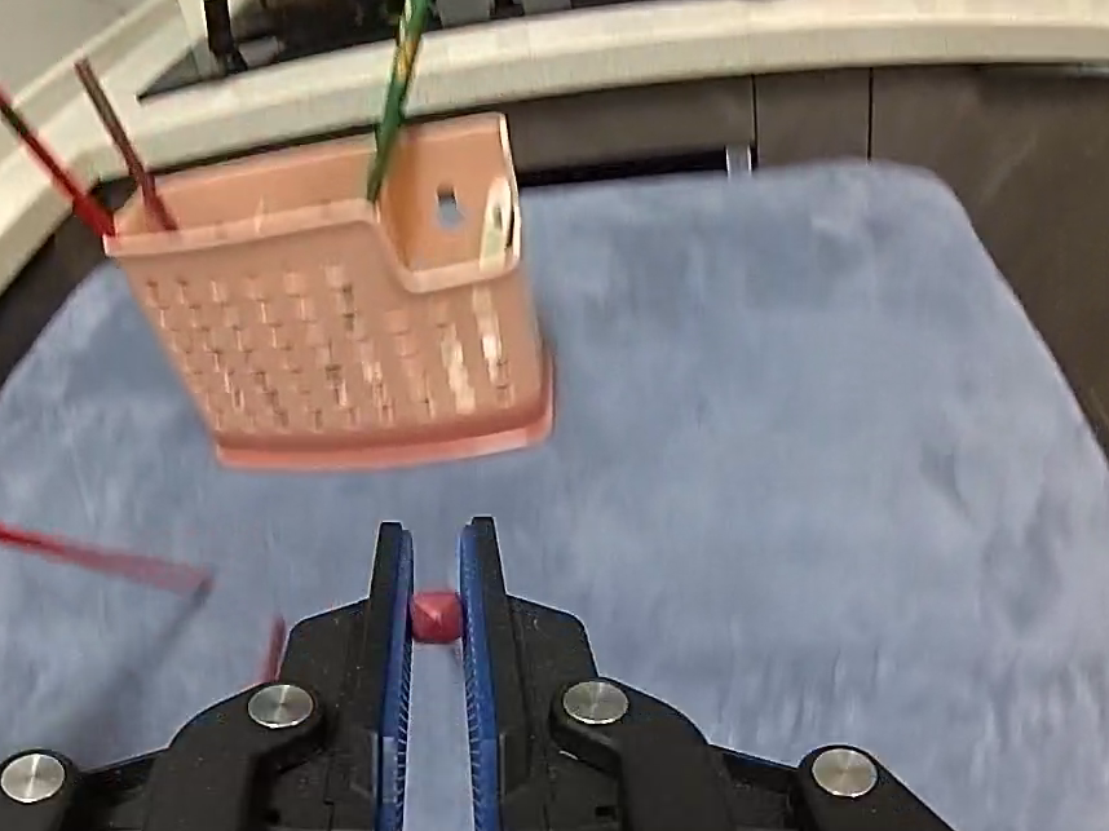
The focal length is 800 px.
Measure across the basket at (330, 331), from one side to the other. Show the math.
Physical span ≈ 16.2 cm
Edges: (299, 149), (357, 467)
Apparent span = sqrt((357 - 299)^2 + (467 - 149)^2) = 323 px
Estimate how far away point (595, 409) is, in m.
0.40
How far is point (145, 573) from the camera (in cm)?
38.2
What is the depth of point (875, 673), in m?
0.26
